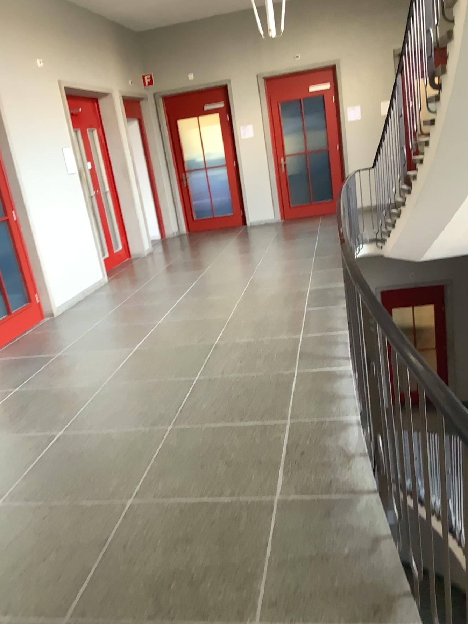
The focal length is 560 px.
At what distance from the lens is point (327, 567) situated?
2.02 meters

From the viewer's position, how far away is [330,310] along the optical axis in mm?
4808

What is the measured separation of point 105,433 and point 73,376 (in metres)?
1.10

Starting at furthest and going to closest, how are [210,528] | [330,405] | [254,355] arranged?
[254,355]
[330,405]
[210,528]

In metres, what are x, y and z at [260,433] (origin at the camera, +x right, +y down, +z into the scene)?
(0.14, 0.66, 3.01)

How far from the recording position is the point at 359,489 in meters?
2.42

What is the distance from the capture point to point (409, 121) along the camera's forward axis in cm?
459

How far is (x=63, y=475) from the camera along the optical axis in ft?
9.44

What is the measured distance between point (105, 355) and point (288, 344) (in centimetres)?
151

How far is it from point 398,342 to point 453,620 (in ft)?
2.44

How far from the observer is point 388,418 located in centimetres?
187

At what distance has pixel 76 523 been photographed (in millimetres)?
2480

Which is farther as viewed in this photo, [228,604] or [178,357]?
[178,357]

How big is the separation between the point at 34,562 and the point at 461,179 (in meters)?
3.99

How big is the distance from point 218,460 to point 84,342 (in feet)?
8.36

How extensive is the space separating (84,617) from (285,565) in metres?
0.74

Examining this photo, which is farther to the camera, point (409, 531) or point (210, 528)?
point (210, 528)

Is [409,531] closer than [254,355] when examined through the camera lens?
Yes

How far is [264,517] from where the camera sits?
234cm

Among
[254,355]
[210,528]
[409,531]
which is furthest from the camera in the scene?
[254,355]

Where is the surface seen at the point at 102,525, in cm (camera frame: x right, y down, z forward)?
(-58, 94, 244)

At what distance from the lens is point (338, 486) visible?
8.09 ft

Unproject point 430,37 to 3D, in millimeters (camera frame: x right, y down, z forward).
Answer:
(1417, -1977, 4053)
